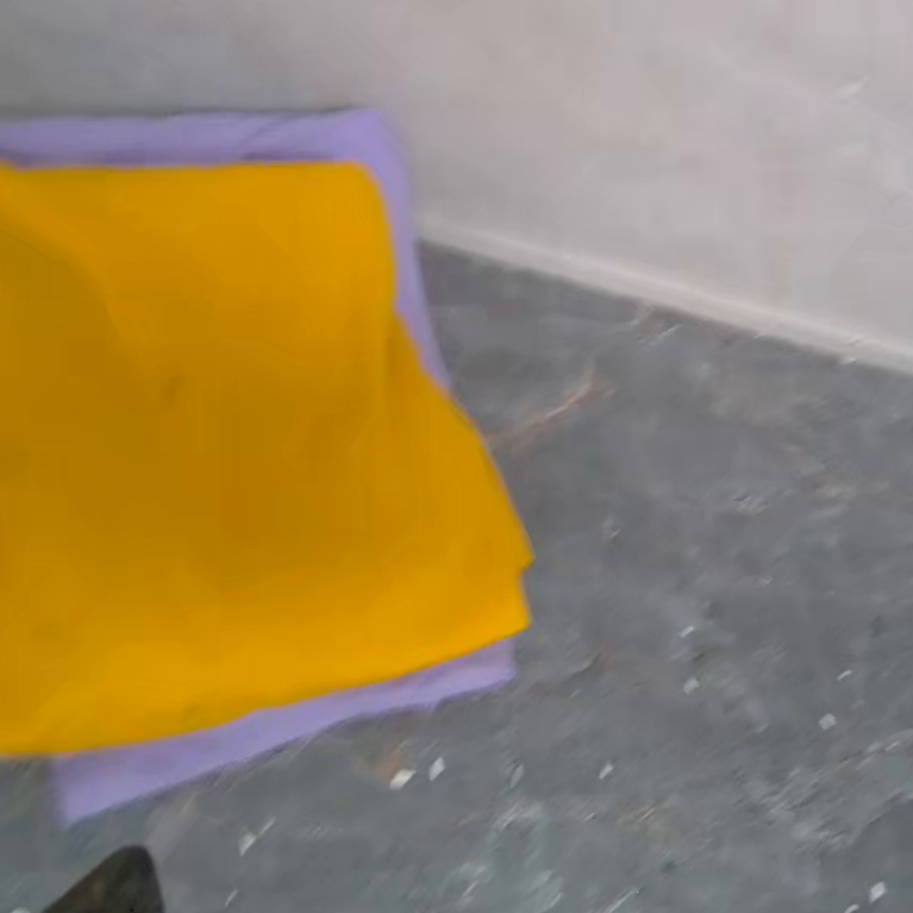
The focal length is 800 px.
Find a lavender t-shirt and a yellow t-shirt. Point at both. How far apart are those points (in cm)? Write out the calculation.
Lavender t-shirt: at (231, 742), depth ~ 30.0 cm
Yellow t-shirt: at (162, 435), depth ~ 28.8 cm
Offset across the image ~ 10.9 cm
Depth offset = 30.0 - 28.8 = 1.2 cm
Straight-line distance = sqrt(offset across the image**2 + depth offset**2) = sqrt(10.9**2 + 1.2**2) = 11.0 cm
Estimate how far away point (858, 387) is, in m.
0.512
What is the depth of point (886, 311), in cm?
52.0
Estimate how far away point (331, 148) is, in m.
0.392
